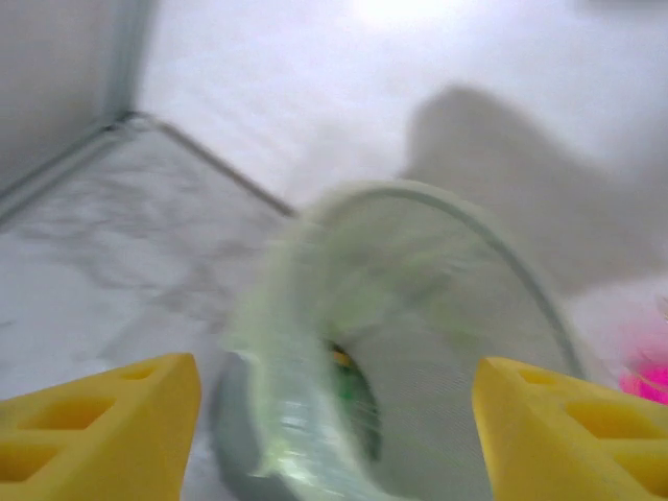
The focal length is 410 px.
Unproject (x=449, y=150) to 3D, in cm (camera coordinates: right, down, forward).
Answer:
(14.7, -12.3, 51.2)

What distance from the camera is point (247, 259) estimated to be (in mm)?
575

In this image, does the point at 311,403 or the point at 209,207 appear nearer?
the point at 311,403

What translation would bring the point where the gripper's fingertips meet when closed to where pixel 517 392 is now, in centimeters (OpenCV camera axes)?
(3.3, -0.3, -2.1)

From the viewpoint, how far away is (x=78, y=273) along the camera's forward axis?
452 millimetres

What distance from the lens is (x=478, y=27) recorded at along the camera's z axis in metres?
0.41

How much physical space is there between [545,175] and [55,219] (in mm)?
584

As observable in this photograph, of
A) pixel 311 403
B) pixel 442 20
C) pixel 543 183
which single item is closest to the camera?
pixel 311 403

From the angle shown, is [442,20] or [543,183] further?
[543,183]

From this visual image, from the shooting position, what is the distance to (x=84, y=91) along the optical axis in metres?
0.55

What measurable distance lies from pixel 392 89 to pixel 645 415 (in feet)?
1.55

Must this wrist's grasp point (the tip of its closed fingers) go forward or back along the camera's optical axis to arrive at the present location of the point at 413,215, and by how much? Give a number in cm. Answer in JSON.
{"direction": "forward", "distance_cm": 27.5}

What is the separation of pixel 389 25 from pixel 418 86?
7.3cm

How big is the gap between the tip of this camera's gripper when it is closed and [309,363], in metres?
0.11

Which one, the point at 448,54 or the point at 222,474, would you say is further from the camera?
the point at 448,54

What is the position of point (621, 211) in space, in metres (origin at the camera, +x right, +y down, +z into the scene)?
(0.351, -0.045, 0.492)

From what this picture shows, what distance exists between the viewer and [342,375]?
520 mm

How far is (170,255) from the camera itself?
0.52 m

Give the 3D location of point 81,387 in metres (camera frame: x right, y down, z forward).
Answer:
(-0.046, 0.025, 0.074)

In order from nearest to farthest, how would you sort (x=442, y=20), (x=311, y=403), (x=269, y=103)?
(x=311, y=403)
(x=442, y=20)
(x=269, y=103)

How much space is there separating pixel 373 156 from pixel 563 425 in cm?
51.5

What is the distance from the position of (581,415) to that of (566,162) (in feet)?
1.58

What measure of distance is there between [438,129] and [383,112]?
71 millimetres

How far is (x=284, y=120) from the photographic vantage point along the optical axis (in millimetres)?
563

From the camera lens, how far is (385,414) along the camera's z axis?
1.640ft

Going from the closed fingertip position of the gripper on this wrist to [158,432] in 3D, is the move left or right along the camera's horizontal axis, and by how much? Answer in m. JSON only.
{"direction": "left", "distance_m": 0.034}

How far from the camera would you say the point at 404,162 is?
54.5cm
